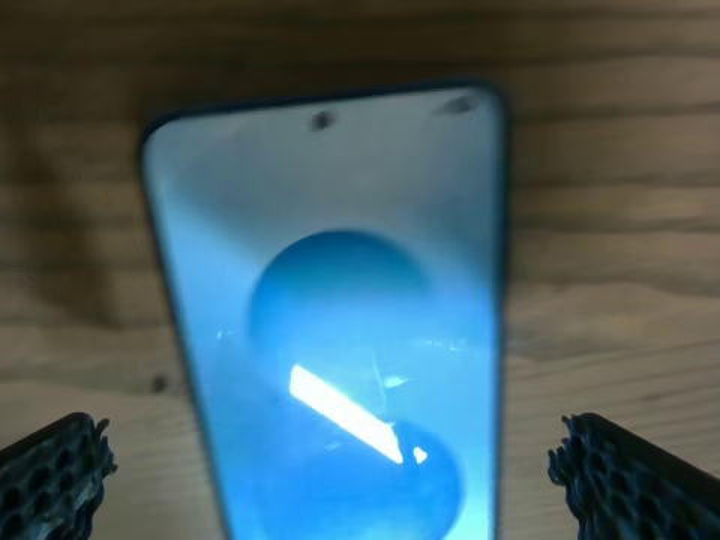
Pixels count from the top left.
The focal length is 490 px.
Compare the depth of pixel (378, 54) and pixel (584, 401). Which is farther?
pixel (584, 401)
Guess how far pixel (513, 53) is from the lens. Measure in inches. Round it. Leave out the unit.
4
Give me the range from the camera to pixel (131, 365). Measure in inches. Round it. Leave out the unit.
4
What is the distance between the camera and pixel (257, 29) in inches? Round it. Leave out the unit.
4
Depth estimate for pixel (411, 90), please. Measure in inches. Round it. Leave out the unit.
4
What's the distance between pixel (584, 401) and pixel (411, 90) in inches? Round it. Leave out the unit.
4
